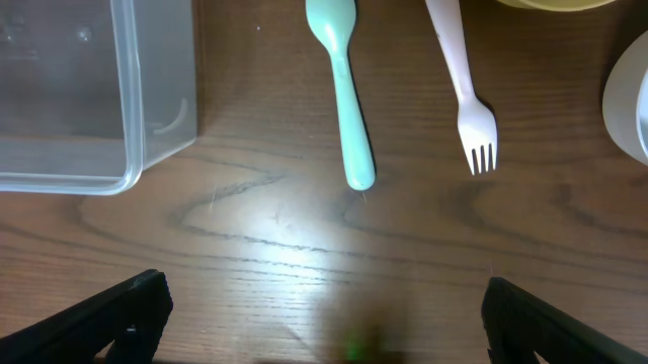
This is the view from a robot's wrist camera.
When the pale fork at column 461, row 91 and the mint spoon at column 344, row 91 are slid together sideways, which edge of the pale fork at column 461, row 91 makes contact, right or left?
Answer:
Left.
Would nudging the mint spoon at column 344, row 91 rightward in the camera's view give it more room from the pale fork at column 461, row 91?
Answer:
No.
